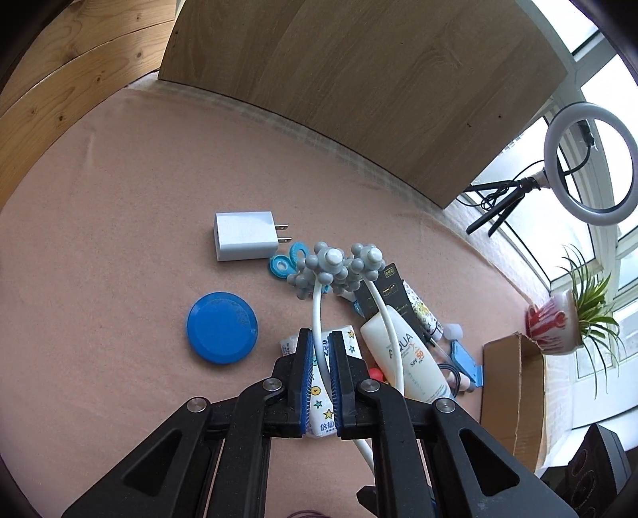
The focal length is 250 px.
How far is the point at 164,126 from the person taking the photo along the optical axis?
0.20 meters

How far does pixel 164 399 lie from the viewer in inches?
4.82

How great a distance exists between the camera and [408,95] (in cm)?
26.1

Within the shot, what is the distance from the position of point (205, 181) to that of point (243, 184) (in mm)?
39

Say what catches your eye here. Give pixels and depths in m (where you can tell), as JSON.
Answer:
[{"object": "wooden board", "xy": [359, 79], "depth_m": 0.252}, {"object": "white charger plug", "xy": [244, 235], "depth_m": 0.175}, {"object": "cardboard box", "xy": [514, 383], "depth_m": 0.222}, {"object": "round blue lid", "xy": [221, 328], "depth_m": 0.151}, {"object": "blue plastic clip", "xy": [289, 260]}]

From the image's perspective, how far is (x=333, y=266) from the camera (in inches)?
4.53

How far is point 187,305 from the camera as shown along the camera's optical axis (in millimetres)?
157

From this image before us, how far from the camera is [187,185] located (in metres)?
0.19

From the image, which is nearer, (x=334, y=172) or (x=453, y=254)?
(x=334, y=172)

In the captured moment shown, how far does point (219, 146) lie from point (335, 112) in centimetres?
17.3

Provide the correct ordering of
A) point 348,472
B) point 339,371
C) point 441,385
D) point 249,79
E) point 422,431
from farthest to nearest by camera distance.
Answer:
point 249,79 > point 441,385 > point 348,472 > point 339,371 > point 422,431

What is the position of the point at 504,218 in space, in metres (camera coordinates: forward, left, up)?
(0.438, -0.424, 0.124)

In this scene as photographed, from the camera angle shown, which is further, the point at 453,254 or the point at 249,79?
the point at 453,254

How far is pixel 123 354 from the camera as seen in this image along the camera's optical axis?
12.0 centimetres

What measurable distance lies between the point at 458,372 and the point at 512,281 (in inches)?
17.25

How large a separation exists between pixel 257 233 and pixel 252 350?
0.09m

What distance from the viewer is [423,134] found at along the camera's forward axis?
11.99 inches

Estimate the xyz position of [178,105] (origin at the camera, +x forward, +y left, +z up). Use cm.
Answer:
(22.6, 18.6, 21.9)
